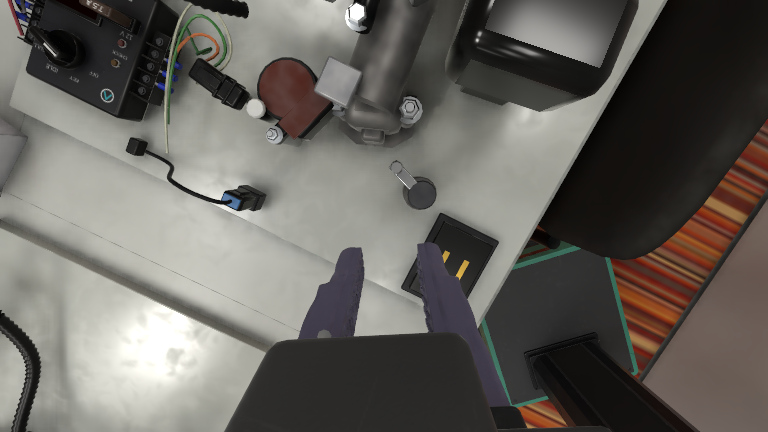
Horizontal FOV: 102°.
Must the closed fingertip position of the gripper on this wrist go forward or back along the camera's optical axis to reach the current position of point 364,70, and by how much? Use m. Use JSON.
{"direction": "forward", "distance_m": 0.081}

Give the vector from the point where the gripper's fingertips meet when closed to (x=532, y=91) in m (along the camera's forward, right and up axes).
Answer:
(0.062, 0.106, 0.115)

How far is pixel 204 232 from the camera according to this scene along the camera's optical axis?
0.379 metres

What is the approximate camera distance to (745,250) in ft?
3.406

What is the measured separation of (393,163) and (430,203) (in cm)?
5.0

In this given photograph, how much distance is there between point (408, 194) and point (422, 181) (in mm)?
17

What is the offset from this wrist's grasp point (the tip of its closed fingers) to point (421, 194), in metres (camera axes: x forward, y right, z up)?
(0.107, 0.030, 0.042)

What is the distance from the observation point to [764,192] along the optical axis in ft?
3.490

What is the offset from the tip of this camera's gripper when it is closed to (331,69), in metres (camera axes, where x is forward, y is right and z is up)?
(0.073, -0.044, 0.136)

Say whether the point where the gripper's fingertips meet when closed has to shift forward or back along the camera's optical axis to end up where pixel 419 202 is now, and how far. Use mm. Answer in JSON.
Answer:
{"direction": "forward", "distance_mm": 108}

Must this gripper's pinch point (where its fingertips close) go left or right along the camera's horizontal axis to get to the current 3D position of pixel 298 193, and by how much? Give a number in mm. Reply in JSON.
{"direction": "left", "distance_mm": 101}

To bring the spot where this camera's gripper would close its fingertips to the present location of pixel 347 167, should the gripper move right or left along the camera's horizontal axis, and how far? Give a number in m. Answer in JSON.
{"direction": "left", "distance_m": 0.044}

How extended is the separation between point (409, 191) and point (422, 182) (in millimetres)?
14

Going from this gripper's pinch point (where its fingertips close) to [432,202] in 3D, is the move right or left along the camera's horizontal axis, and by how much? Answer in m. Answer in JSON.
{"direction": "right", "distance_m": 0.039}

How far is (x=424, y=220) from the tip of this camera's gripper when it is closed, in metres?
0.192

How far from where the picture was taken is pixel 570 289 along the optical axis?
0.884 m

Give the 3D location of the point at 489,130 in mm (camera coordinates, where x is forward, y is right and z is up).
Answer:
(338, 115, 93)

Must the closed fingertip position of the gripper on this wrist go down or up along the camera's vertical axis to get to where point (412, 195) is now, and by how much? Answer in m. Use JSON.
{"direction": "up", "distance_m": 0.041}

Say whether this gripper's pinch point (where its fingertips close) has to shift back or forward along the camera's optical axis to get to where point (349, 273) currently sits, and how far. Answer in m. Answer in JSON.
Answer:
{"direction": "back", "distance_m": 0.030}

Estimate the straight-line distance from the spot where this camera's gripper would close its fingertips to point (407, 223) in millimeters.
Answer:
189
